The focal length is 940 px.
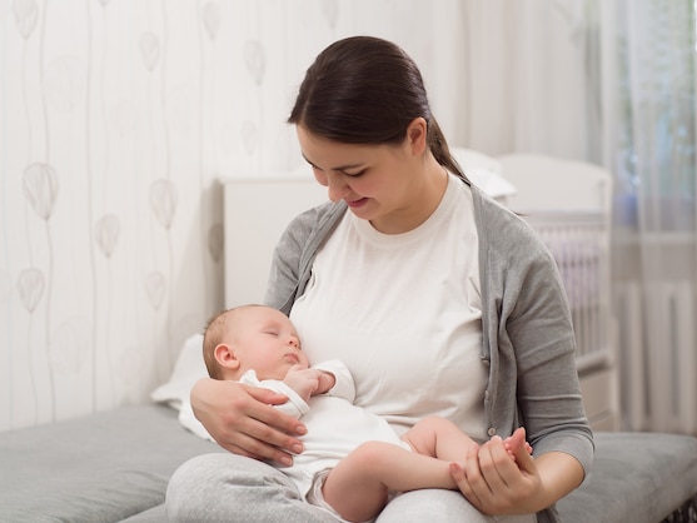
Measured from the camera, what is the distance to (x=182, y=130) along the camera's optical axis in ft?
8.80

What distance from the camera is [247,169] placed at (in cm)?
293

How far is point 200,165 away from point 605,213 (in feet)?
4.65

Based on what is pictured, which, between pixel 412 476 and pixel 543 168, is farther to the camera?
pixel 543 168

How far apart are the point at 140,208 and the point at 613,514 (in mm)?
1525

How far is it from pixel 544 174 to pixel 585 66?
1.41 ft

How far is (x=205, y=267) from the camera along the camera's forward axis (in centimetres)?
280

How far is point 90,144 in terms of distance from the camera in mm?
2406

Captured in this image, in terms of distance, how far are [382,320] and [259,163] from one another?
5.55ft

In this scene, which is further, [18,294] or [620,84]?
[620,84]

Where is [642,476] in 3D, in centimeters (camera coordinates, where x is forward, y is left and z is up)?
(172, -53, -39)

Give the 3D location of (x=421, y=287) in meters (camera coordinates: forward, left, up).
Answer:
(1.36, -0.10, -0.04)

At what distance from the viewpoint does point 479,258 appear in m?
1.32

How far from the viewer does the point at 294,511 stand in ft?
3.72

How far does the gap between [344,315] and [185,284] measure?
142 cm

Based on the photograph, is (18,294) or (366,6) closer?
(18,294)

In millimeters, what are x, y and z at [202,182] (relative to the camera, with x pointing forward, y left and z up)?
(2771, 430, 234)

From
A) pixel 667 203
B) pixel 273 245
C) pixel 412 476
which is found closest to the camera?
pixel 412 476

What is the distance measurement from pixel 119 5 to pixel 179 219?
0.61 meters

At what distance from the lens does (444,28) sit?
363cm

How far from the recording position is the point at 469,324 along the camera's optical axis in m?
1.33

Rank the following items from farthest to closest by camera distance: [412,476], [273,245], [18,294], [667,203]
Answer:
[667,203], [273,245], [18,294], [412,476]

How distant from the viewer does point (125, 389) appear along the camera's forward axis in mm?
2553
